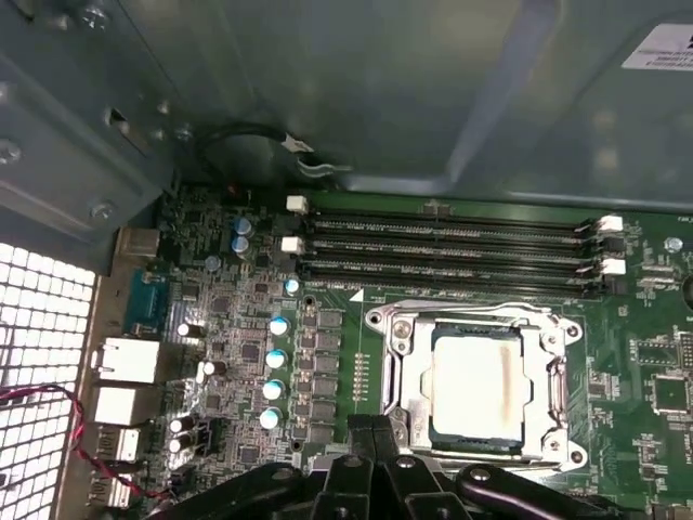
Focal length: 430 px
- pixel [311, 83] camera range: 142 mm
- the cpu at [476, 379] camera range: 192 mm
- the metal-framed socket at [395, 337] camera range: 199 mm
- pixel [136, 325] camera range: 200 mm
- pixel [532, 371] camera range: 193 mm
- pixel [571, 36] camera range: 111 mm
- the cpu at [476, 379] ↔ pixel [220, 291] distance: 127 mm
- camera-to-pixel [106, 436] distance: 181 mm
